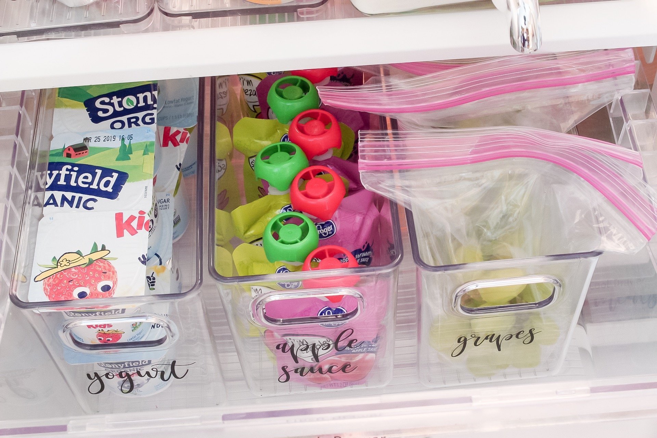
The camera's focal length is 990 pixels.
Estimate the true distance between the yogurt cup at (137, 377) and the clear plastic bin at (125, 318). -> 6.4 centimeters
Does the ziploc bag at (499, 91) sit beyond the 26 centimeters mark from the camera? -> yes
distance from camera to the clear plastic bin at (125, 318)? -> 56.9 centimeters
Please compute the straight-line distance between the point at (343, 366) and the stonyfield organic yogurt pack at (90, 256). -> 17.1 centimeters
What is the distance between the camera and the point at (385, 172)? -> 56.9 centimeters
The point at (385, 172) is how far from the ziploc bag at (499, 91)? -> 8.1 centimeters
Where along the depth axis is the yogurt cup at (137, 377), counting from the camera? -> 61.7 centimeters
From the camera, how far is the stonyfield organic yogurt pack at (90, 256)? -> 56.7 centimeters
